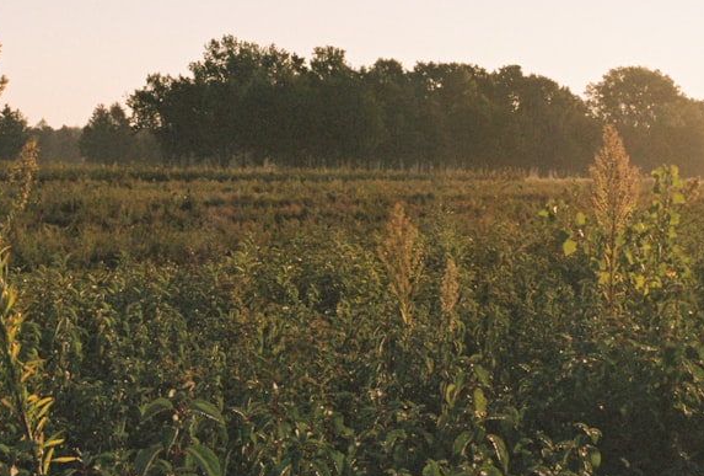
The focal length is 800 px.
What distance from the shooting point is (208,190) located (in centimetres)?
1805

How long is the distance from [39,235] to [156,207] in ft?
13.2

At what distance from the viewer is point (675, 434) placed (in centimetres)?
444

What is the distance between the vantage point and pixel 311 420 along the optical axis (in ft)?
12.3

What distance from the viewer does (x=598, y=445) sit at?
4.57 metres

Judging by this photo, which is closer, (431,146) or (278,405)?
(278,405)

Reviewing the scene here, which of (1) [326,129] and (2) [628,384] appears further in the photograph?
(1) [326,129]

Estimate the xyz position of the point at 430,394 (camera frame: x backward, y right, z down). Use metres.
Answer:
(-4.83, 0.48, 0.93)

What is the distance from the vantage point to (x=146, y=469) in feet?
9.75

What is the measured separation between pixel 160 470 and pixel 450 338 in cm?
256

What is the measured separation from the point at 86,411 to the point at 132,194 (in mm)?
12084

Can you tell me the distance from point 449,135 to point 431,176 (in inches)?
1366

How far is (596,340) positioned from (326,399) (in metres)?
1.74

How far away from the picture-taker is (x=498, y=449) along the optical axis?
349cm

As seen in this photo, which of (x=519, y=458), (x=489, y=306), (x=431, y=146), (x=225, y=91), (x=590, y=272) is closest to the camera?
(x=519, y=458)

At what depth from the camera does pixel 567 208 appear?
920 cm

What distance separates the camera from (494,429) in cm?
452

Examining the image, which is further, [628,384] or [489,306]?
[489,306]

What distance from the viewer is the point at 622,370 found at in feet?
15.3

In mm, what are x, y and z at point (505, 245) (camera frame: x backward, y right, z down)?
(-9637, 1865, 86)

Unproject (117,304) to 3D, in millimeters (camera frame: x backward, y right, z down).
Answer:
(-6850, -1976, 555)

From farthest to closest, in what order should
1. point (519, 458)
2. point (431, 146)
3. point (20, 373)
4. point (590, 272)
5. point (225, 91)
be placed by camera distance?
point (431, 146) → point (225, 91) → point (590, 272) → point (519, 458) → point (20, 373)

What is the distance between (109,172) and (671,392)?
1975 cm
